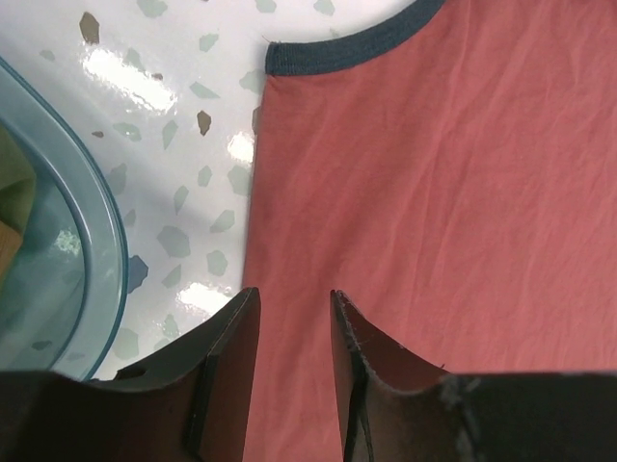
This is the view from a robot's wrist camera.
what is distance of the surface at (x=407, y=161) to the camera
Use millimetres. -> Approximately 245 millimetres.
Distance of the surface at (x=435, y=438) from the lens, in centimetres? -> The camera is 3.6 centimetres from the surface at (x=435, y=438).
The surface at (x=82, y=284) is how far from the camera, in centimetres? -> 19.9 centimetres or so.
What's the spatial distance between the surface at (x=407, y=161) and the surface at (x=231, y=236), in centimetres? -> Close to 12.2 centimetres.
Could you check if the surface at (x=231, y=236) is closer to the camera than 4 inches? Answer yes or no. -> No
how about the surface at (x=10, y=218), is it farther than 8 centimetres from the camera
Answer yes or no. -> Yes
